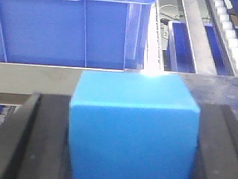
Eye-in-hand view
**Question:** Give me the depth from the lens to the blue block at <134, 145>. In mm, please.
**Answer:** Roughly 100 mm from the viewpoint.

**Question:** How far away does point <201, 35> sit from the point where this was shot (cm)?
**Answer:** That's 72.8 cm.

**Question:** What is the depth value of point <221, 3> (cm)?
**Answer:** About 89.4 cm from the camera.

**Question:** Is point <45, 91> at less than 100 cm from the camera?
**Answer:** Yes.

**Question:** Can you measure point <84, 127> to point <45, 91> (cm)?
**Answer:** Estimated: 55.2 cm.

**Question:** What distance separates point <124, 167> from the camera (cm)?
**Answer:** Depth: 10.4 cm.

